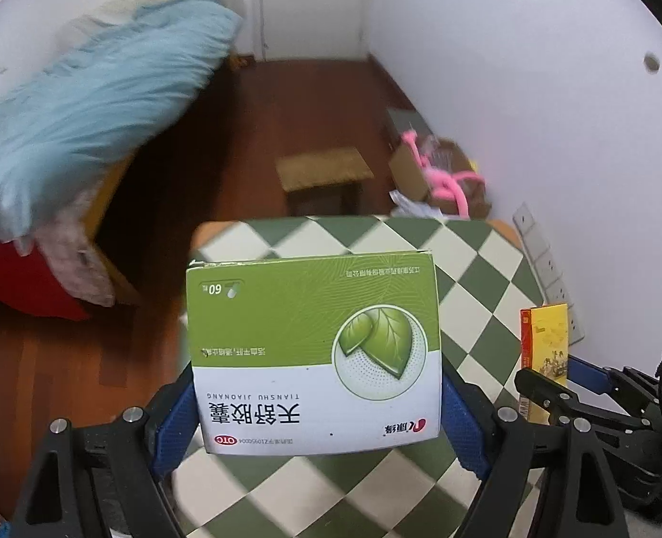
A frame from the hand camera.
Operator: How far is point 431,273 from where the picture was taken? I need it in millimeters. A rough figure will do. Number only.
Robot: 97
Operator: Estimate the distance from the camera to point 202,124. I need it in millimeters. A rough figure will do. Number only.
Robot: 1349
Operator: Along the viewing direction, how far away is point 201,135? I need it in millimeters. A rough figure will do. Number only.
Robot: 1293
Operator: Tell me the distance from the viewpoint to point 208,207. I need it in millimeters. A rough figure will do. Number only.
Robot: 1040
